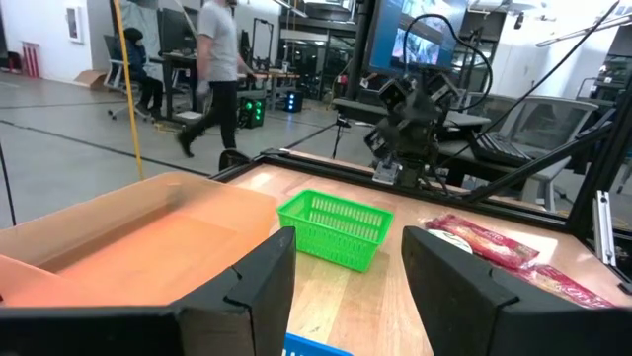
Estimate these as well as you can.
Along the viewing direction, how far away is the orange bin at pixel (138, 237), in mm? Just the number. 430
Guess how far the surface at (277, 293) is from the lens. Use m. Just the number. 0.078
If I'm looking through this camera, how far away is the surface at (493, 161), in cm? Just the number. 93.0
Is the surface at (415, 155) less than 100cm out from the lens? yes
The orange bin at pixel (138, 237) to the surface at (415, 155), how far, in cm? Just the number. 56.3
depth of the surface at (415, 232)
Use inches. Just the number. 3.9
